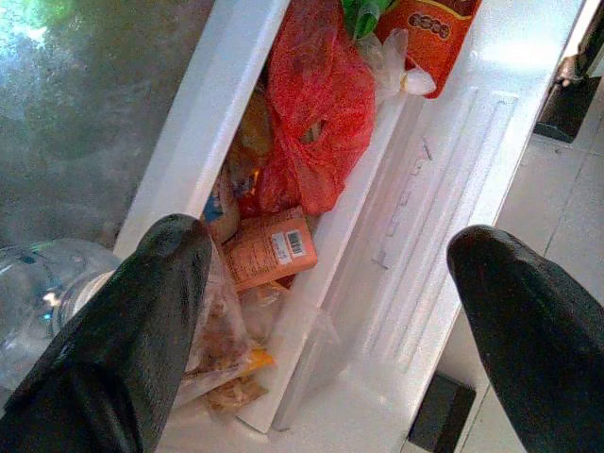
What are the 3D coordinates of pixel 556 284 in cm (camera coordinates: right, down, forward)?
(4.5, 1.1, 7.0)

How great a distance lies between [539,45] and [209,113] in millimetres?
565

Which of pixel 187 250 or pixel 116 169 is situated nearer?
pixel 187 250

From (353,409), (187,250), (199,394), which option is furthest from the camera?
(353,409)

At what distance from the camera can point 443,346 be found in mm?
549

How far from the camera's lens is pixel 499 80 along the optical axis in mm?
585

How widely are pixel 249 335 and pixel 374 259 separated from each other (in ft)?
0.689

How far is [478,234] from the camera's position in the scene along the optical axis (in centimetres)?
9.6

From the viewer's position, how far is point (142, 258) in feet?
0.256

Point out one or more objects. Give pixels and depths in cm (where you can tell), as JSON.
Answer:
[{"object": "red plastic bag", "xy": [317, 105], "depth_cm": 27.0}, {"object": "clear water bottle", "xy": [37, 293]}, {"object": "barcode", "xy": [296, 243], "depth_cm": 32.4}]

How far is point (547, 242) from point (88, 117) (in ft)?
2.153

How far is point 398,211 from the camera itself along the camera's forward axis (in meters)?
0.522

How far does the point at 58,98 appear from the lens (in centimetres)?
19.0

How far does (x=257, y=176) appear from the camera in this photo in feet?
1.025

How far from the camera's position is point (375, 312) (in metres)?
0.575

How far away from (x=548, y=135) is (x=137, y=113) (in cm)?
66.8

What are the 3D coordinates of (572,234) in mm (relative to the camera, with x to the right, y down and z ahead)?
(420, 15, 606)
